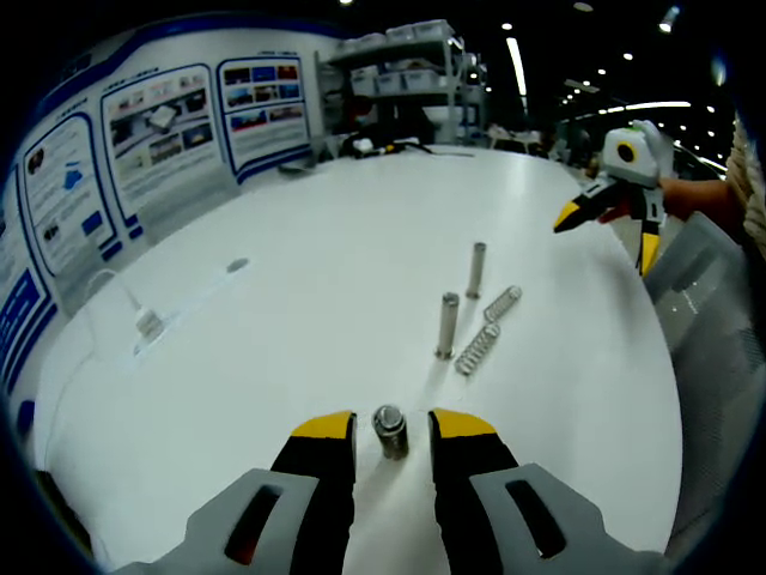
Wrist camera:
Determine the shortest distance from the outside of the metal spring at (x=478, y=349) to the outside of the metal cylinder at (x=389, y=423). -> 72 mm
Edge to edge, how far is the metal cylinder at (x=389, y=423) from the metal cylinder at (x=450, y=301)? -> 77 mm
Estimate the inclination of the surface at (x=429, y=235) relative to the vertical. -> 90 deg
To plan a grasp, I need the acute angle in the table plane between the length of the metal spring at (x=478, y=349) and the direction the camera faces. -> 51 deg
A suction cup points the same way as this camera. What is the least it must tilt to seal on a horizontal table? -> 53 deg
